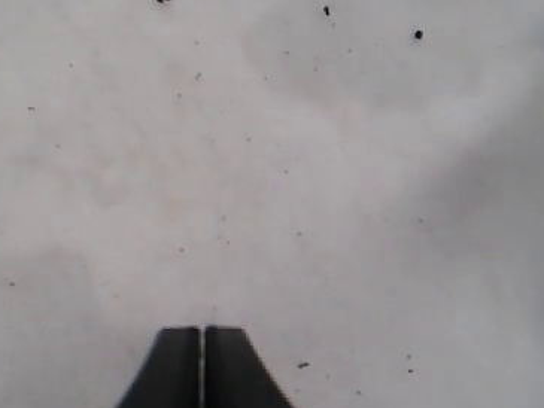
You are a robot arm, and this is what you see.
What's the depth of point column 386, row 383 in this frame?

I'd estimate 20.9 centimeters.

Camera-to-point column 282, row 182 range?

Maybe 21.3 centimeters.

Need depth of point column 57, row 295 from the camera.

Estimated at 16.7 centimeters.

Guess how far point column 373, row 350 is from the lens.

Maybe 21.1 centimeters.

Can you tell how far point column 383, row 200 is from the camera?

Close to 23.2 centimeters.

